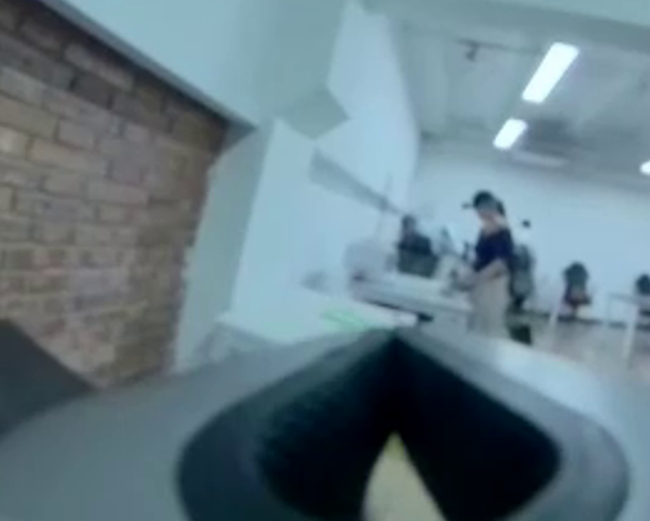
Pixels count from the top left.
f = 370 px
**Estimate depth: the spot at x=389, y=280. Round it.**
about 2.71 meters

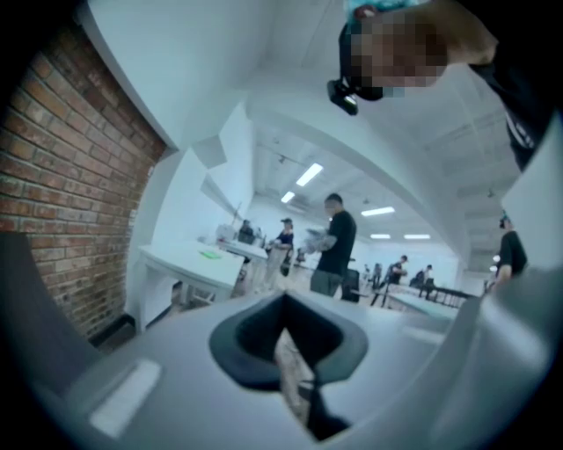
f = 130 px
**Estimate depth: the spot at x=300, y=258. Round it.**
about 6.10 meters

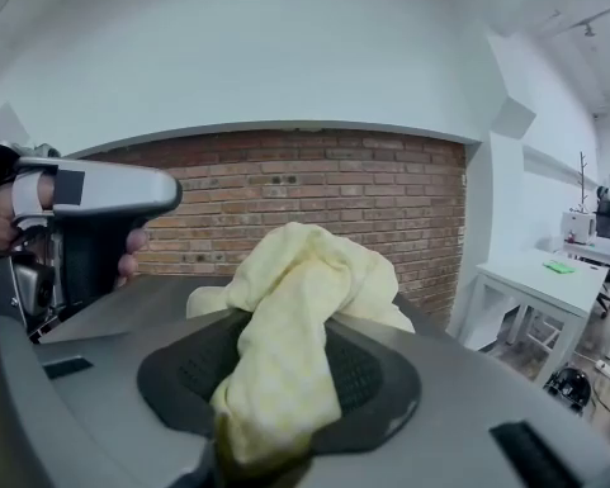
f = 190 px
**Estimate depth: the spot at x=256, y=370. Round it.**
about 0.08 meters

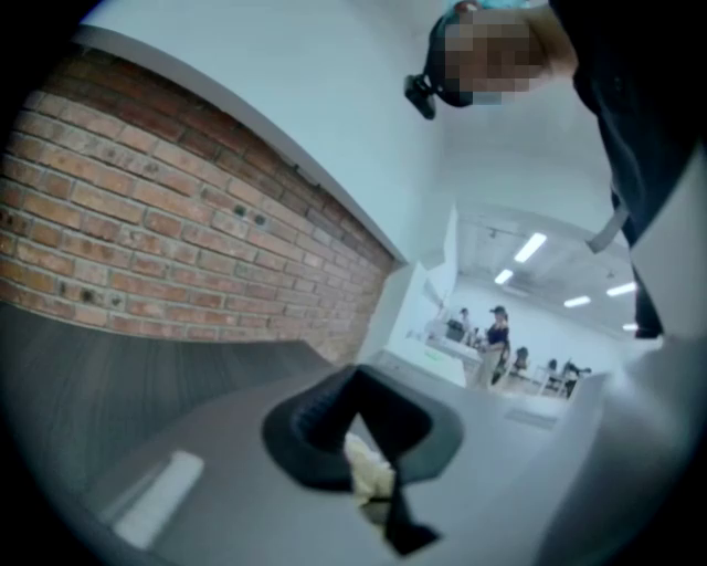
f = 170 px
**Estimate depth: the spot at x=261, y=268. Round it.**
about 0.53 meters

